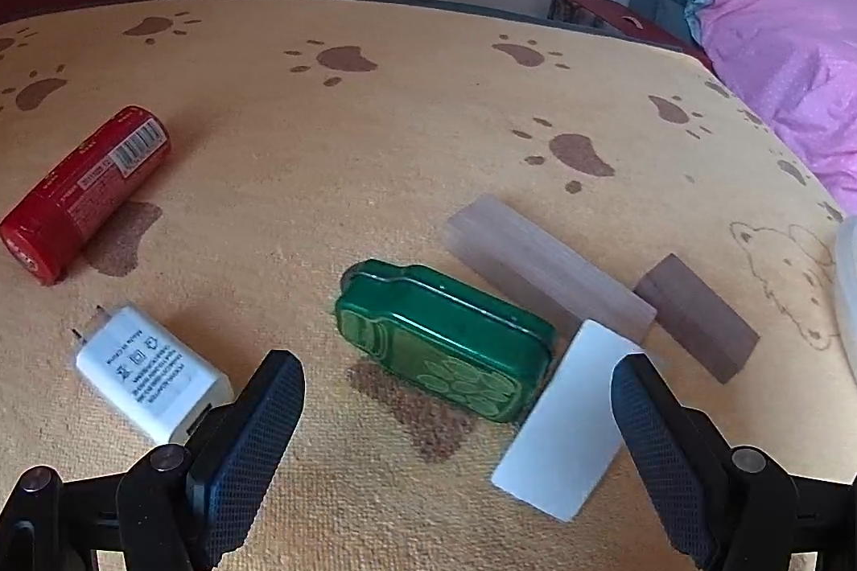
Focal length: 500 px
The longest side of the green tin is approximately 66 mm.
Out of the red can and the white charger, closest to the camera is the white charger.
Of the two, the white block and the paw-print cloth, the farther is the paw-print cloth.
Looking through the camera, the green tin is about 132 mm away.
